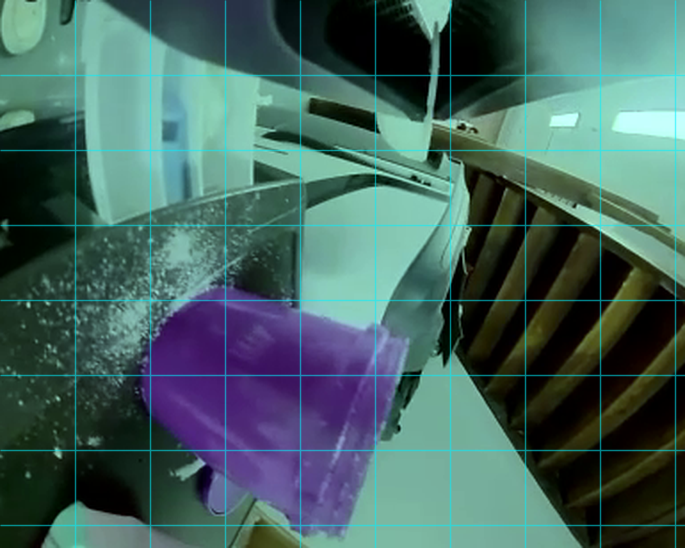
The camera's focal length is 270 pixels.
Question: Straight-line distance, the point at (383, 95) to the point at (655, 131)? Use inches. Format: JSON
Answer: {"estimate_in": 91.2}

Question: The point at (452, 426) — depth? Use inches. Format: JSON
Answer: {"estimate_in": 53.0}

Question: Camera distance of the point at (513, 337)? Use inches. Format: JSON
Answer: {"estimate_in": 50.6}

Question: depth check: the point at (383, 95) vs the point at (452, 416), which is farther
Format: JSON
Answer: {"estimate": "point at (452, 416)"}

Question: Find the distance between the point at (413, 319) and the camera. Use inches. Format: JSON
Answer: {"estimate_in": 21.4}

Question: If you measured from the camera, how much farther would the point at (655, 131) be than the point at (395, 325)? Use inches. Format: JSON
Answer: {"estimate_in": 11.4}

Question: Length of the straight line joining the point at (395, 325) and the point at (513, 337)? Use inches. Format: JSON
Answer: {"estimate_in": 44.6}

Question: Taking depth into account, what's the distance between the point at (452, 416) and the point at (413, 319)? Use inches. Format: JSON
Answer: {"estimate_in": 47.9}

